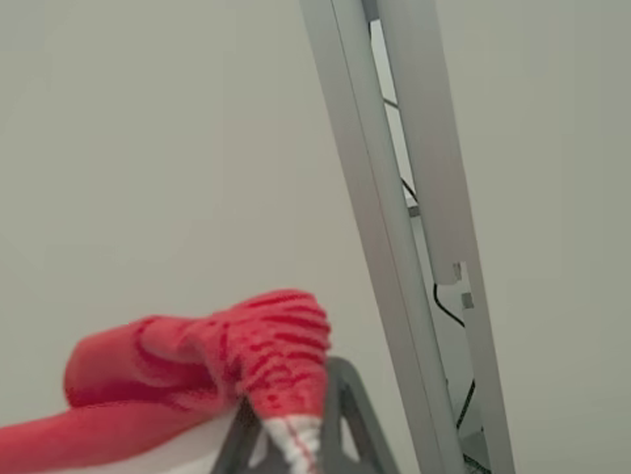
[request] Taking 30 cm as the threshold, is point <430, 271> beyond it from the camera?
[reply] Yep.
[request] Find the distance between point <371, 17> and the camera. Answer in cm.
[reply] 42.1 cm.
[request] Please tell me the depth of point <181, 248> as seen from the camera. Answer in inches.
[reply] It's about 19.0 in away.
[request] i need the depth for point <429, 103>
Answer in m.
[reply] That's 0.428 m.
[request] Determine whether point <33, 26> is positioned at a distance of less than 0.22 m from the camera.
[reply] Nope.
